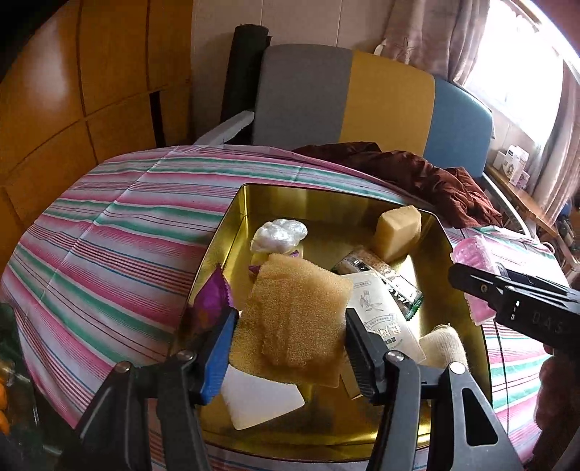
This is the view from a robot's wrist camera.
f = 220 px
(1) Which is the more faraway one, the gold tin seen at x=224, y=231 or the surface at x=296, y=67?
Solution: The surface at x=296, y=67.
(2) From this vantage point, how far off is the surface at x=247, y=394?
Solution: 140 mm.
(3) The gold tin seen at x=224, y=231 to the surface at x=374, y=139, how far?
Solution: 834 mm.
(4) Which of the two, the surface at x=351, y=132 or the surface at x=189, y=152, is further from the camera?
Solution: The surface at x=351, y=132.
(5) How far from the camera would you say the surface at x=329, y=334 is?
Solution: 101 mm.
